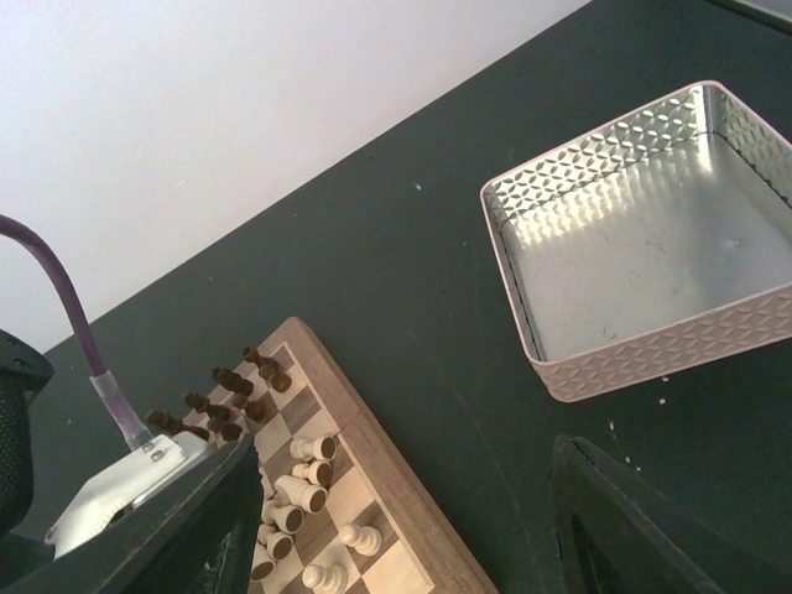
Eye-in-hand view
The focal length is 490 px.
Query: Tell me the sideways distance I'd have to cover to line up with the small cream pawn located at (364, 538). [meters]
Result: Left by 0.020 meters
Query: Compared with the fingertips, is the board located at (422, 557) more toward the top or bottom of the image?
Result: Bottom
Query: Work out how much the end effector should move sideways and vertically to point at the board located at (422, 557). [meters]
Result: Right by 0.013 meters, down by 0.171 meters
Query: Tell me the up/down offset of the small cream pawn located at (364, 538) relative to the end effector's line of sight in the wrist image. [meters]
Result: Down by 0.168 meters
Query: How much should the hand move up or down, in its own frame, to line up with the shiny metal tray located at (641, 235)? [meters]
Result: Down by 0.035 meters
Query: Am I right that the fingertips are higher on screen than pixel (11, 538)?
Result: Yes
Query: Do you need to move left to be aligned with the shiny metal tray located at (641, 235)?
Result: No
